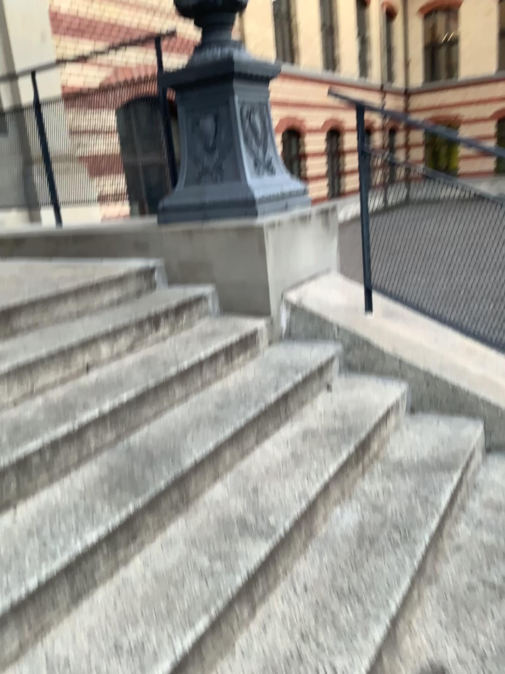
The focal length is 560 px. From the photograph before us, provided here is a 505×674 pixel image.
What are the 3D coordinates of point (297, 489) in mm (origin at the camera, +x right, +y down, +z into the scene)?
(141, 492, 1728)

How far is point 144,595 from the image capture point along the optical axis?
1.38m

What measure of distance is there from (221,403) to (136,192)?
186 cm

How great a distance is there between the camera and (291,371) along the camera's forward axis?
2373 mm

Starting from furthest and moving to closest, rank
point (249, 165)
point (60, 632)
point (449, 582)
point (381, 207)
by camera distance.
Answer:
1. point (249, 165)
2. point (381, 207)
3. point (449, 582)
4. point (60, 632)

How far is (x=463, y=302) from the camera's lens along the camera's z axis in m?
2.61

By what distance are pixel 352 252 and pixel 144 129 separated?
143cm

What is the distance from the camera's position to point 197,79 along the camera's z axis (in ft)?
9.30

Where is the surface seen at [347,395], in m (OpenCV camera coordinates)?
(0.42, 0.28, 2.44)

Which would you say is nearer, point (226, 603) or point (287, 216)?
point (226, 603)

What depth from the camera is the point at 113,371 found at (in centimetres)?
209

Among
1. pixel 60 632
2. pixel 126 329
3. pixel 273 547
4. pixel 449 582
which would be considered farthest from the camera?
pixel 126 329

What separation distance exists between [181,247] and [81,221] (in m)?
1.26

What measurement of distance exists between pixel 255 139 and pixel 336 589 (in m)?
2.20

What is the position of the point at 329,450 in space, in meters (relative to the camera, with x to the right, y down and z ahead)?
(0.27, 0.43, 1.99)

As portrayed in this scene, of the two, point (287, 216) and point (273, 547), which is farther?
point (287, 216)

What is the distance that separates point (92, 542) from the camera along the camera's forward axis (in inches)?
55.8

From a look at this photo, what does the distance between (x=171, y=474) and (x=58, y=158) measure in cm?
286

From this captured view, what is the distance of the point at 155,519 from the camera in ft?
5.27

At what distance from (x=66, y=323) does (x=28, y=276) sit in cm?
41

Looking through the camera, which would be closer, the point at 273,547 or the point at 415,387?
the point at 273,547

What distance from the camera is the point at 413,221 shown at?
2619 mm

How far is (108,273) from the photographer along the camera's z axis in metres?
2.69
